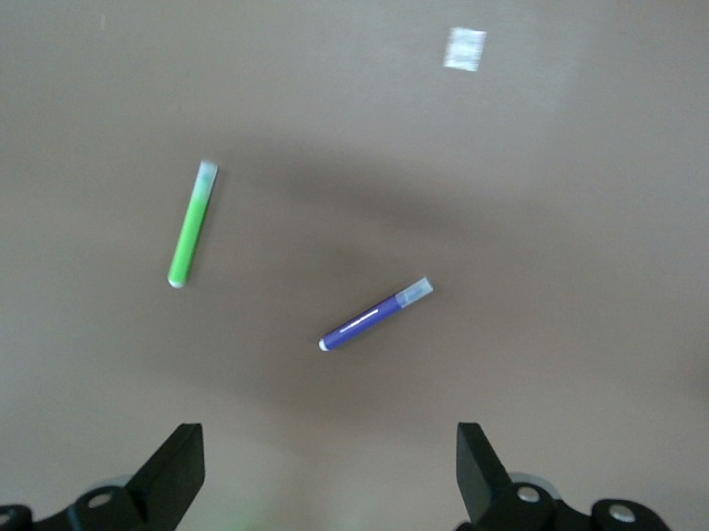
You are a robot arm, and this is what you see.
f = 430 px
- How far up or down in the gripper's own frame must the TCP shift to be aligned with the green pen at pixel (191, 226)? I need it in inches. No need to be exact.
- up: 3 inches
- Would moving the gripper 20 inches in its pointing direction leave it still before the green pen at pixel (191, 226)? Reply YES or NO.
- NO
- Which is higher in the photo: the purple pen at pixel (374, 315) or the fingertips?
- the purple pen at pixel (374, 315)
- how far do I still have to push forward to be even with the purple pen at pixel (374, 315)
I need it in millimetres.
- 259 millimetres
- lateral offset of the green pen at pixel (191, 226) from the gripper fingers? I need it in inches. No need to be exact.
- left: 6 inches
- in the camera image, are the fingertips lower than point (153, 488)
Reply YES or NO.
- NO
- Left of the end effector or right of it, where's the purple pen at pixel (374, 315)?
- right
